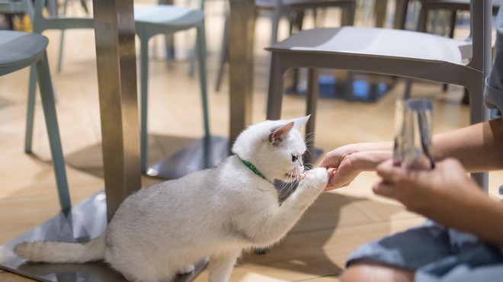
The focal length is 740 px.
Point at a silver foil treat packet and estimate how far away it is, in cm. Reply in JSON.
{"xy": [413, 134], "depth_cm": 104.5}
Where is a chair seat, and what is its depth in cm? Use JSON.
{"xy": [377, 43], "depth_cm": 162.3}
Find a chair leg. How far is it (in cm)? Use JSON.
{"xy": [52, 131], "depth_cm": 177.9}
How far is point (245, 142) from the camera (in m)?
1.50
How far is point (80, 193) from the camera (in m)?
1.98
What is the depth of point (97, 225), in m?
1.77
